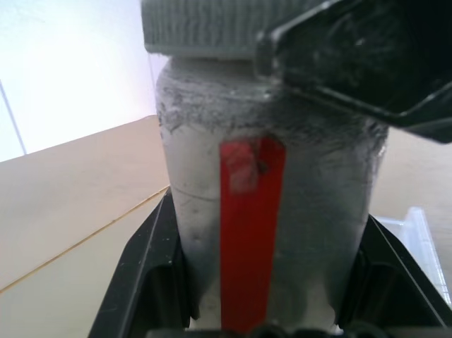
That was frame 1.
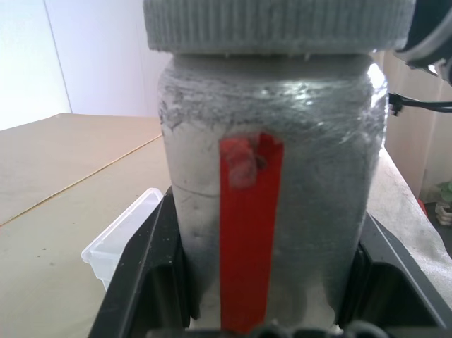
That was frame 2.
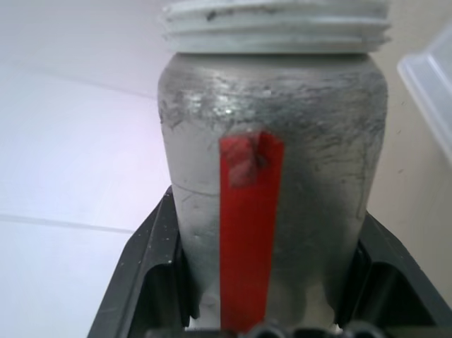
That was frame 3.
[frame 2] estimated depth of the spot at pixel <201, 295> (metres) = 0.06
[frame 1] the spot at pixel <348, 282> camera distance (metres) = 0.06
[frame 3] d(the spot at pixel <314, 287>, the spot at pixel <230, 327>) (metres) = 0.02
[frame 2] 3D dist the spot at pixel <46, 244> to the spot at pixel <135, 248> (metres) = 0.24
